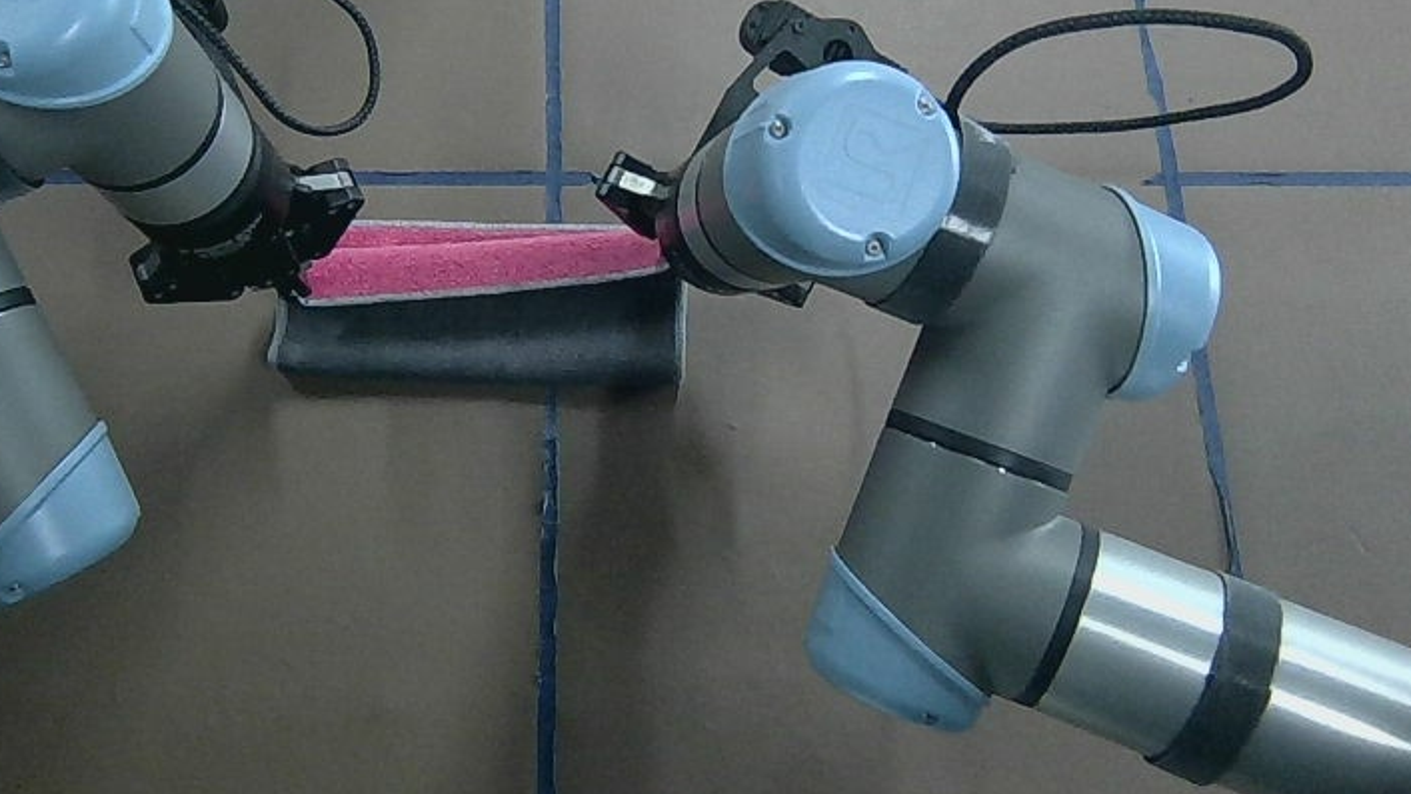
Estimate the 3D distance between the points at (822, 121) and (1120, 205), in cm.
13.3
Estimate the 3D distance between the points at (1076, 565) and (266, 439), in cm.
48.6
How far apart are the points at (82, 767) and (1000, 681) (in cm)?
50.3
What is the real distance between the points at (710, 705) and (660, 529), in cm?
10.4
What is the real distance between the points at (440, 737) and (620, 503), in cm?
16.7
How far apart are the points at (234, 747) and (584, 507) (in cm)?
23.6
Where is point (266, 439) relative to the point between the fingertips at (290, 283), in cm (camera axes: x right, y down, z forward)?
-1.7, 9.2, 1.5
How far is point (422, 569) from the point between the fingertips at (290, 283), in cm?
18.4
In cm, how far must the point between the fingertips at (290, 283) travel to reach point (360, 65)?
18.7
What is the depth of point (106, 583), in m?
0.80
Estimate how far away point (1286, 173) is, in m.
0.90
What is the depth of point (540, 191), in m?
0.90
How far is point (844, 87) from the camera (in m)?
0.49
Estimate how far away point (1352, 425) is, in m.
0.84
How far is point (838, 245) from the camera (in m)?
0.49
